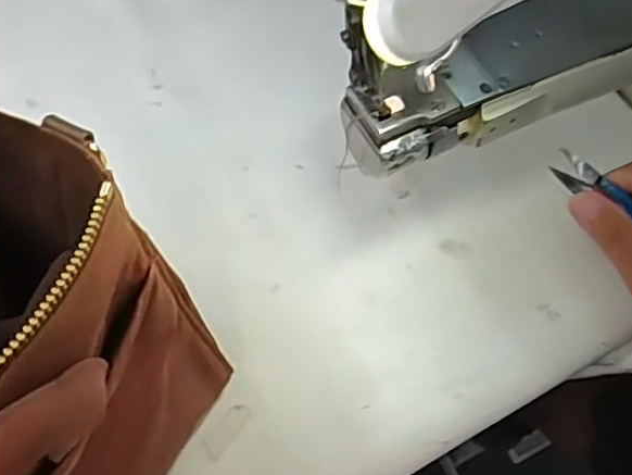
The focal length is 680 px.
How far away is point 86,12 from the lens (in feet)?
1.780

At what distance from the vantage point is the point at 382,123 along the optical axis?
0.317 metres

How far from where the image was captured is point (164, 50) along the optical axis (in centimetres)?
52.2

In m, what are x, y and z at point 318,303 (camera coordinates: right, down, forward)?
(0.002, 0.041, 0.431)

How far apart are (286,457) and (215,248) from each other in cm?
14.0

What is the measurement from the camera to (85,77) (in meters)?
0.520

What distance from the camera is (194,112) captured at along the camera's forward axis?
0.502 m

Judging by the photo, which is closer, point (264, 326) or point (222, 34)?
point (264, 326)

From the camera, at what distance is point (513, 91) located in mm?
329

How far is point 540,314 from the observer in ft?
1.367

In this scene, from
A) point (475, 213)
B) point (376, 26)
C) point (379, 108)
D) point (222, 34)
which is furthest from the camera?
point (222, 34)

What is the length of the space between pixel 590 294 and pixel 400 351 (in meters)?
0.120

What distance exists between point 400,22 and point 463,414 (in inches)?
10.56

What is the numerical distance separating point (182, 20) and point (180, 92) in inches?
2.48

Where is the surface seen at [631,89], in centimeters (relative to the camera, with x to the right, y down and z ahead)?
(22.9, -10.7, 47.6)

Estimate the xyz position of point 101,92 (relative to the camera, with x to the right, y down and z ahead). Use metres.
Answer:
(-0.157, -0.107, 0.515)

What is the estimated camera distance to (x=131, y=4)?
0.540m

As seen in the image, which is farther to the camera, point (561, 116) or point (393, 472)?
point (561, 116)

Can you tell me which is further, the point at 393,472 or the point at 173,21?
the point at 173,21

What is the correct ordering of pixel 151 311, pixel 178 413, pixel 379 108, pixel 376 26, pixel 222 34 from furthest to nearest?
pixel 222 34 > pixel 178 413 > pixel 379 108 > pixel 151 311 > pixel 376 26

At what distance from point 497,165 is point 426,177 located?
4.8cm

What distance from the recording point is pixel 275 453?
0.388 metres

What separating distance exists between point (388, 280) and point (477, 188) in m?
0.086
